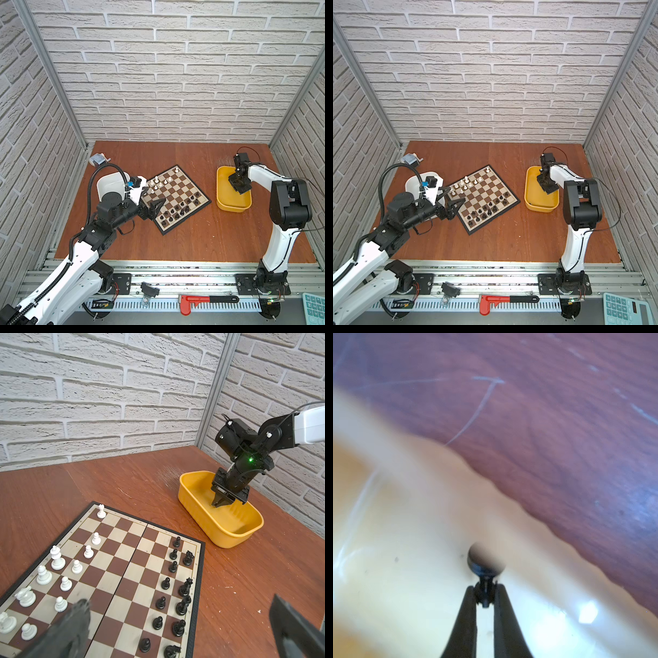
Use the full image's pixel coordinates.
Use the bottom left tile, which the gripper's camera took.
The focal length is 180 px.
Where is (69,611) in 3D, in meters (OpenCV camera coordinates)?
(-0.041, 0.048, 0.084)

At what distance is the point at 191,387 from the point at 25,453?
60.7cm

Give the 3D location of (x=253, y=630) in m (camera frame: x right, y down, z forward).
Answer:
(0.172, 0.238, 0.319)

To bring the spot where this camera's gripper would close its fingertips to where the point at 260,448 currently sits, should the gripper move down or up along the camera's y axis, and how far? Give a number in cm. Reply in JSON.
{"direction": "up", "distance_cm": 14.7}

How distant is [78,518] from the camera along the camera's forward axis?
0.421m

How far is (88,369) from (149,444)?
0.310 meters

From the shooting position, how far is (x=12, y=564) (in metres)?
0.339

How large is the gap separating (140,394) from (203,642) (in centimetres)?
65.3

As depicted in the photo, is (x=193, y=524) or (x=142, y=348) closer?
(x=193, y=524)

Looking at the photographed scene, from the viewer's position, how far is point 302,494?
0.635m

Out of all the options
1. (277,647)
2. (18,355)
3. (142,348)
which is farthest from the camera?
(142,348)

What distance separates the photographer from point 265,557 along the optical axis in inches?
18.11

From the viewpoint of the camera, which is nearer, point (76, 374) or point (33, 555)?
point (33, 555)

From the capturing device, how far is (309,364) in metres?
0.542

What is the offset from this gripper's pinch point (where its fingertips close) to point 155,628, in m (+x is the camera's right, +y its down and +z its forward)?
(-0.018, 0.140, 0.190)

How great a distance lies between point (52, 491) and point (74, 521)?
5.04 inches

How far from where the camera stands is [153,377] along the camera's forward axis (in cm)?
62.3

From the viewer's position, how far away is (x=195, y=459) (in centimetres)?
80.6

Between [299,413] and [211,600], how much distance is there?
14.61 inches

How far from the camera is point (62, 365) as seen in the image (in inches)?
18.50

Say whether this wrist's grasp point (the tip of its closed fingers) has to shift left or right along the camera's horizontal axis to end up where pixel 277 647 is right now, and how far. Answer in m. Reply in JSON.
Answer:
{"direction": "right", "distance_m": 0.046}

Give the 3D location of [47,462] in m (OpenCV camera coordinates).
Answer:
(-0.324, -0.085, 0.563)

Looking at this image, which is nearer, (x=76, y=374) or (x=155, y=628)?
(x=155, y=628)

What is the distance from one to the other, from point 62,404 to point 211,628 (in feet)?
1.950

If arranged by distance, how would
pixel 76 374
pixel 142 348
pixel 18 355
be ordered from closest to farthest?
pixel 18 355 → pixel 76 374 → pixel 142 348

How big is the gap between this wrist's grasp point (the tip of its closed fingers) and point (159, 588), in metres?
0.264

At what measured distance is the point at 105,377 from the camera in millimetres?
537
